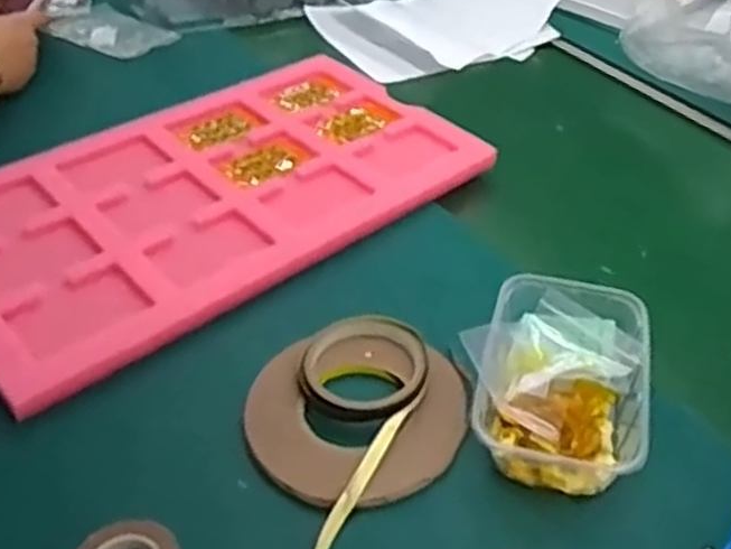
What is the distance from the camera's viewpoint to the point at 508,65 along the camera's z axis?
1.126 m

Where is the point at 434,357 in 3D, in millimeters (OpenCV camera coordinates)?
(55, 60, 669)

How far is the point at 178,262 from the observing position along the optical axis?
761 millimetres

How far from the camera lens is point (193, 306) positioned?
72.7cm

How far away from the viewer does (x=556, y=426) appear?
0.596 meters

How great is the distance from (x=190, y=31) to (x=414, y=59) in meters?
0.320

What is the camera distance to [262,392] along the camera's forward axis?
0.663 m

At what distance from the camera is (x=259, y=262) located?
0.755 metres

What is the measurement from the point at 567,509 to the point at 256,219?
37.5 cm

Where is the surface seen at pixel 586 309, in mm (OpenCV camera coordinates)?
(174, 26, 674)

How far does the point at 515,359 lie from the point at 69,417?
0.324m

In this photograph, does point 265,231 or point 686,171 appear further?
point 686,171

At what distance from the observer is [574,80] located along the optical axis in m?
1.112

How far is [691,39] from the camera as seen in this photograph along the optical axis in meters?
1.000

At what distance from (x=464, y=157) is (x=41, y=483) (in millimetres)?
470

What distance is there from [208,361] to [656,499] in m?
0.340

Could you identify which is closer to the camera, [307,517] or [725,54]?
[307,517]

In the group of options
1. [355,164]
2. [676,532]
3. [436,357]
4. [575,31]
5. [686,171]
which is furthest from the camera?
[575,31]

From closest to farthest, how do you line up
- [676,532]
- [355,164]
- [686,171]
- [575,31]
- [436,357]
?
[676,532] < [436,357] < [355,164] < [686,171] < [575,31]

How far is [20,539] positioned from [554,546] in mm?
322

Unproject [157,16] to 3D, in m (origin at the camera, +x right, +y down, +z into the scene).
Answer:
(-0.286, -0.357, 1.171)

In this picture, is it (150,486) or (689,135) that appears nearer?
(150,486)

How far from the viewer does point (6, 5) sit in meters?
1.117
